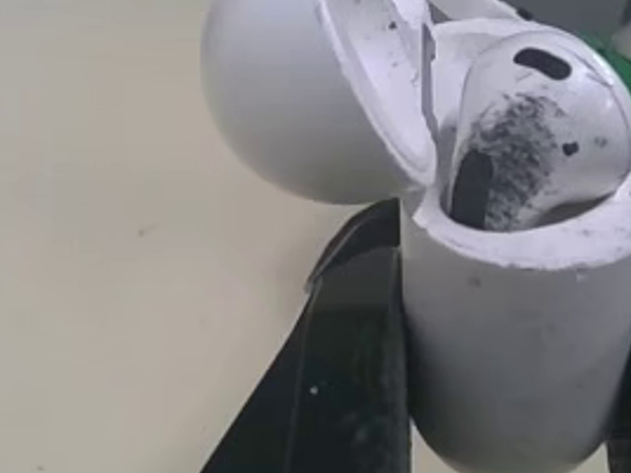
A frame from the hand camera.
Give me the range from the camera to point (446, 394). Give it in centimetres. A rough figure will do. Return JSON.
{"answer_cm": 7}

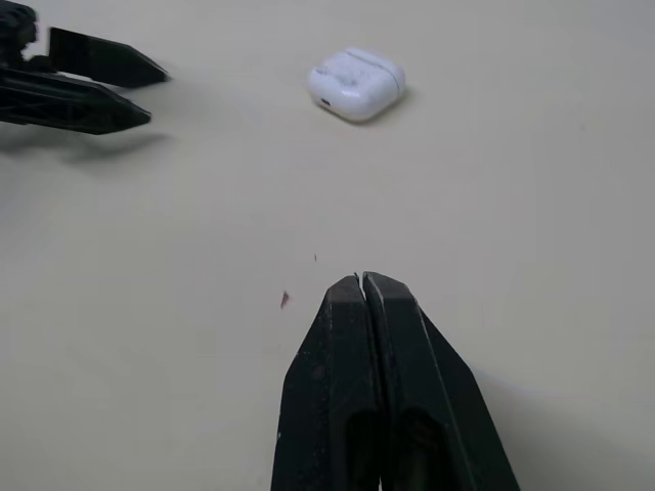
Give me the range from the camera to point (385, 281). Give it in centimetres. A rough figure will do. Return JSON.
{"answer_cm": 9}

